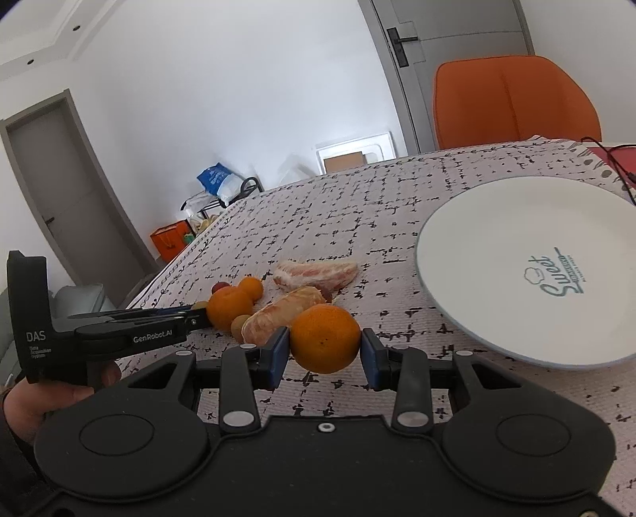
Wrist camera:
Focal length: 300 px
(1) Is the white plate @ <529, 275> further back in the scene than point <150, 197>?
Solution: No.
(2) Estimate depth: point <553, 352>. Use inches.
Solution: 4.3 inches.
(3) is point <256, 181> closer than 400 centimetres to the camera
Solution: Yes.
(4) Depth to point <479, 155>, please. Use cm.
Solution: 38.8 centimetres.
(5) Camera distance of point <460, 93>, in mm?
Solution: 562 millimetres.
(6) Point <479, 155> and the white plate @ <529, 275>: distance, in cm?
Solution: 28.2 centimetres.
